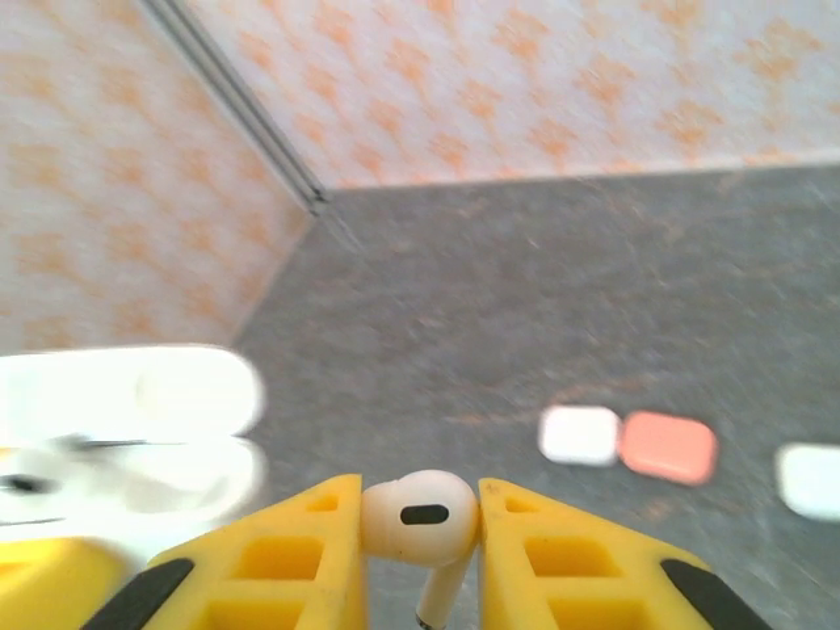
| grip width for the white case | 0.059 m. |
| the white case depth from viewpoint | 0.387 m. |
